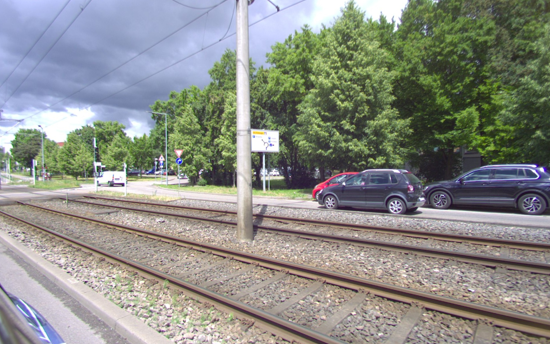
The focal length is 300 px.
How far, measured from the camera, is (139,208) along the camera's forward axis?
13.9 meters

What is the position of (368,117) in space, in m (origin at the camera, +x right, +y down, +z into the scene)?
(5.61, -3.19, 17.84)

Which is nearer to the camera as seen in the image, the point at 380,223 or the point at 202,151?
the point at 380,223

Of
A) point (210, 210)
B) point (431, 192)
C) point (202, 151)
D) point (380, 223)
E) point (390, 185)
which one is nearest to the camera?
point (380, 223)

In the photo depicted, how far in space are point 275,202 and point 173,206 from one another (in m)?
5.00

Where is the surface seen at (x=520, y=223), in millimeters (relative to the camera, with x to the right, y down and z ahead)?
(6658, 1365, 8159)

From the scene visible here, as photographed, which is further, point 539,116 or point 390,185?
point 539,116

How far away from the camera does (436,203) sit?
358 inches

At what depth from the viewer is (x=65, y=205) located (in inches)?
623

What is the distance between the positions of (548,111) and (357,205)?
31.8 feet

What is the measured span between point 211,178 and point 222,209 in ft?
127

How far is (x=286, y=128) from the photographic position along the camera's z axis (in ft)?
92.5

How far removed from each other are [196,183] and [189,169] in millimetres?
12379

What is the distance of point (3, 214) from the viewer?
12.4m

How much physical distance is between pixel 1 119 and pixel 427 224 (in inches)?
1548

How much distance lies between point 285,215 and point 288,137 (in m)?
22.2

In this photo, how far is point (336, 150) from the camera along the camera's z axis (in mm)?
16755

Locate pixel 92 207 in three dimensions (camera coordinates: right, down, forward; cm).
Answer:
(-911, 172, 1469)

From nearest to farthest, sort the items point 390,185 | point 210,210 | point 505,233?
1. point 505,233
2. point 390,185
3. point 210,210

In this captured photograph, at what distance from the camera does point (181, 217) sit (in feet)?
33.7

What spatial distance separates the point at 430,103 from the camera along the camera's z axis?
21831 millimetres

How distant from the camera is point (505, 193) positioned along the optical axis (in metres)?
10.2

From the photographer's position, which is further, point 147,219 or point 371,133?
point 371,133
